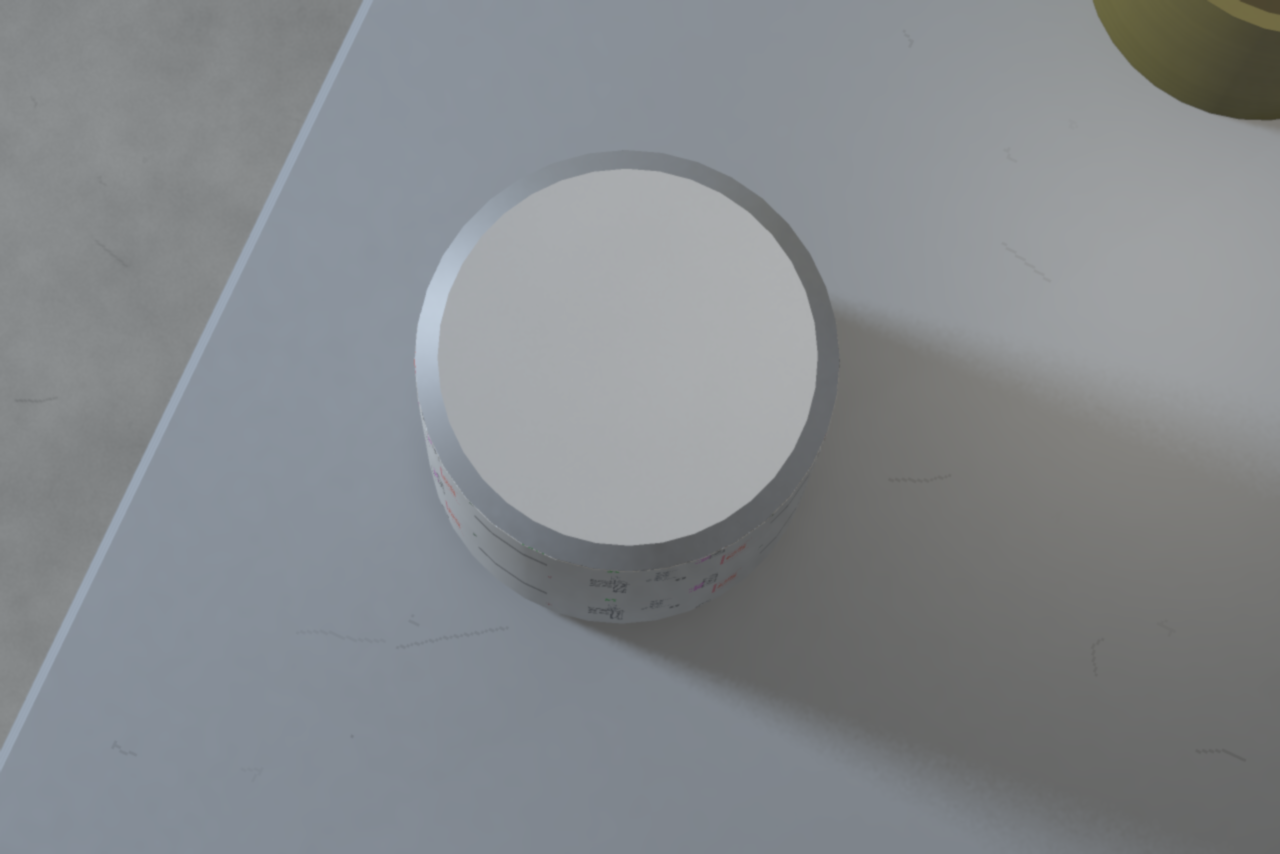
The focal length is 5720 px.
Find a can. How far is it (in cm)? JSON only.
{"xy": [624, 383], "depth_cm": 99.2}
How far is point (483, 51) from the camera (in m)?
1.111
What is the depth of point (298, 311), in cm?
110.4
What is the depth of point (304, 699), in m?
1.094
